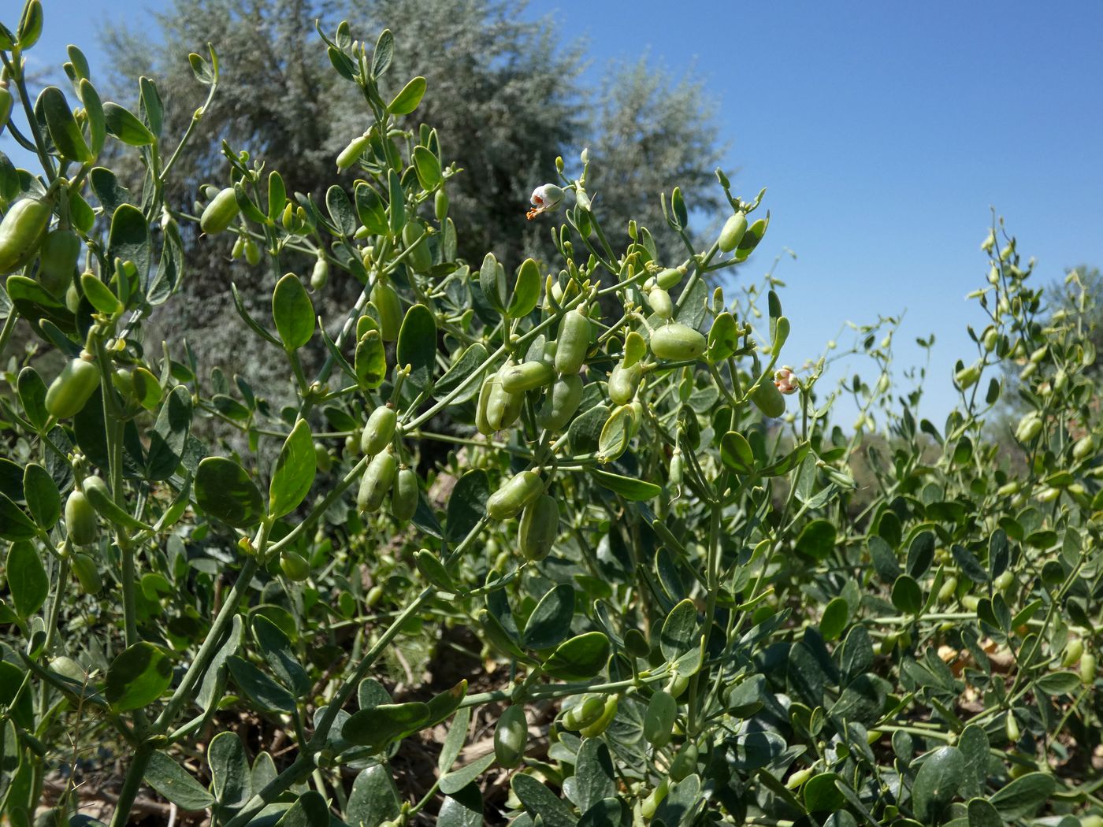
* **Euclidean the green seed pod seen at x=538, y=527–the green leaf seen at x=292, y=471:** 8.4 centimeters.
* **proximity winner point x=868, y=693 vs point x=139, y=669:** Point x=139, y=669.
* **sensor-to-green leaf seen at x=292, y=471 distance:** 39.1 centimeters.
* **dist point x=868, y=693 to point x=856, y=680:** 0.9 centimeters.
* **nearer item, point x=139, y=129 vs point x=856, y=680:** Point x=139, y=129.
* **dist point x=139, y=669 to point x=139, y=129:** 20.0 centimeters.
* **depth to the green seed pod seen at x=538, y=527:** 41.0 centimeters.
